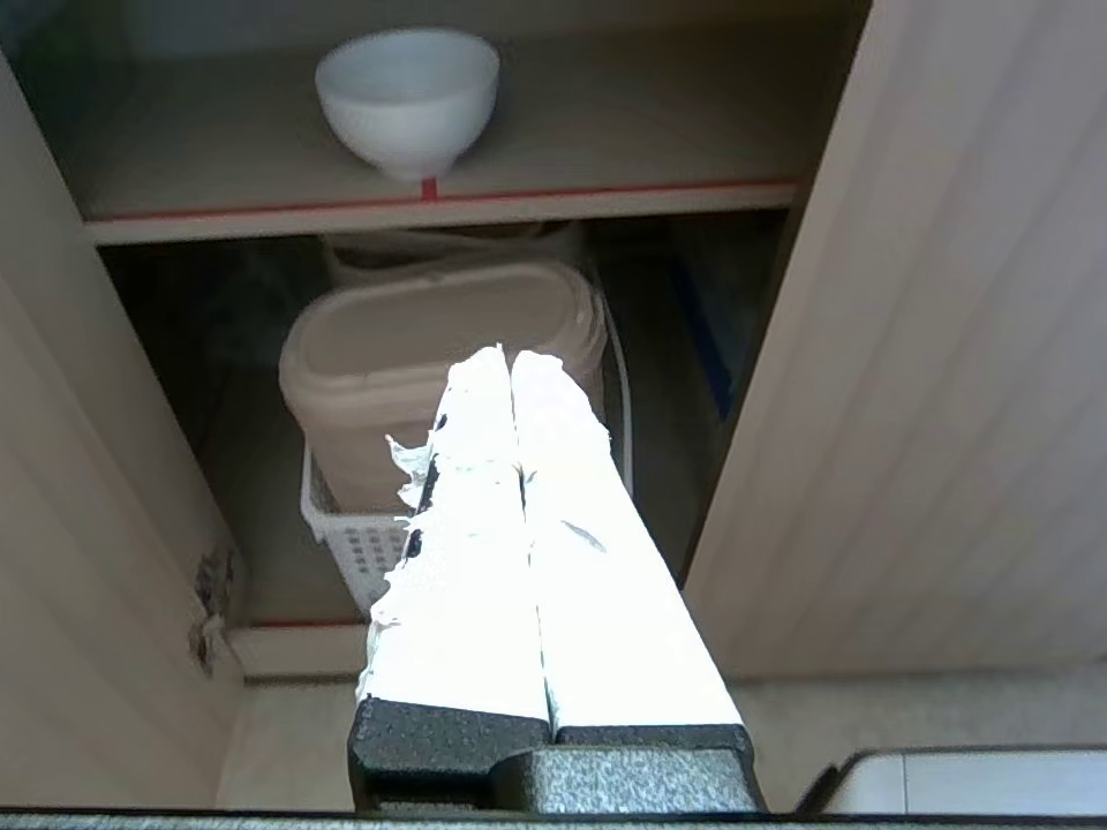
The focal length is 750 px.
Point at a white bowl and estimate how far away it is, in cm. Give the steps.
Position in the image: (406, 78)
Opposite edges: (322, 105), (492, 105)
Span in pixels = 492 - 322 = 170 px
Actual span: about 10.2 cm
Distance from the camera = focal length * actual span / span in pixels = 750 * 10.2 / 170 = 45.0 cm
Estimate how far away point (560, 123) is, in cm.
52.2
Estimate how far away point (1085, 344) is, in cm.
40.2
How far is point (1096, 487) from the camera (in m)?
0.49
